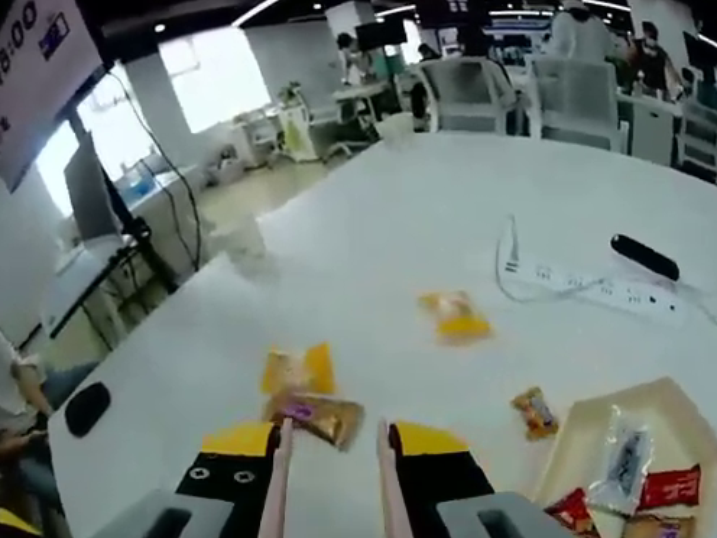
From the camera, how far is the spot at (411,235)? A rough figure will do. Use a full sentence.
Seen from the camera, the spot at (411,235) lies at a depth of 45 centimetres.
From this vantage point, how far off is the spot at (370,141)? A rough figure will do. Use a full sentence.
The depth of the spot at (370,141) is 384 centimetres.
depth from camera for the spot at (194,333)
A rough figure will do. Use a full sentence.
The spot at (194,333) appears at a camera distance of 38 centimetres.
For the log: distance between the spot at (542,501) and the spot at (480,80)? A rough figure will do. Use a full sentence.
The spot at (480,80) lies at a distance from the spot at (542,501) of about 181 centimetres.
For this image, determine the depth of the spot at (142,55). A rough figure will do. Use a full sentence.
Along the camera's viewing axis, the spot at (142,55) is 283 centimetres out.
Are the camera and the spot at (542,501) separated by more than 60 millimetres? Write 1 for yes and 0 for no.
1
